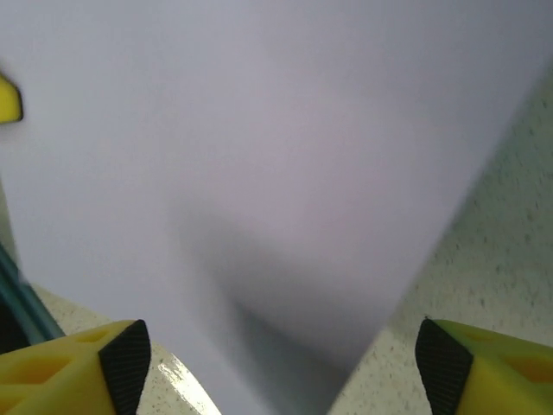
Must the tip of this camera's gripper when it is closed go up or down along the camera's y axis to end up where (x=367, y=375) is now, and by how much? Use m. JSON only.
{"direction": "down", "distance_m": 0.104}

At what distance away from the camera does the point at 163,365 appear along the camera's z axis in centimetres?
34.3

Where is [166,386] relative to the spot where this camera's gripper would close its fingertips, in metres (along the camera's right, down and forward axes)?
(-0.113, 0.140, 0.242)

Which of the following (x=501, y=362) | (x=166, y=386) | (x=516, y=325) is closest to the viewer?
(x=501, y=362)

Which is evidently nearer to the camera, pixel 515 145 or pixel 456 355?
pixel 456 355

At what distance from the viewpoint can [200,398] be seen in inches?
12.62

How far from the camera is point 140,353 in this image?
89 millimetres

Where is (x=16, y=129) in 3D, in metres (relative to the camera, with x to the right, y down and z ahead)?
(-0.129, -0.040, 0.166)

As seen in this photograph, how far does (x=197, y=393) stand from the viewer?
32.3 cm

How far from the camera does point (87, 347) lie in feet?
0.238

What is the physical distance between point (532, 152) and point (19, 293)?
61.1cm

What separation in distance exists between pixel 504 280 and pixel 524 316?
0.097 ft

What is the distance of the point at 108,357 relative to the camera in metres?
0.074

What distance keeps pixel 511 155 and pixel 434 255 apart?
12.0 cm

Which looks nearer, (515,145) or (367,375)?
(367,375)

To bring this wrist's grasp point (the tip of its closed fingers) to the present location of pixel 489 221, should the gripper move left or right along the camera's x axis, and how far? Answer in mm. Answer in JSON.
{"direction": "right", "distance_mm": 186}

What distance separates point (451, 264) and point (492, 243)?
0.038 m

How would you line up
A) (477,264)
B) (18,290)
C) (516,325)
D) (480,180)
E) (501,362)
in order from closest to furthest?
(501,362) < (516,325) < (477,264) < (480,180) < (18,290)

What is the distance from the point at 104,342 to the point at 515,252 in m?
0.316

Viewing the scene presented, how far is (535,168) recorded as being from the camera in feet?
0.984

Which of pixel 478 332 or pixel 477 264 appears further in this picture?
pixel 477 264

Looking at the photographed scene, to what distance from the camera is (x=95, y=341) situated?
0.076m

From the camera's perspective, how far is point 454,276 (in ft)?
0.951

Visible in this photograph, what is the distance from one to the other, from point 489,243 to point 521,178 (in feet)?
0.223

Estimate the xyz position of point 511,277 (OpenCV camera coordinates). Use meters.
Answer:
(0.192, 0.055, 0.276)

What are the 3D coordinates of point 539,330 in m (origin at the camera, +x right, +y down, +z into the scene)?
(0.202, 0.092, 0.258)

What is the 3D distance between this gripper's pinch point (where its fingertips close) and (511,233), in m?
0.279
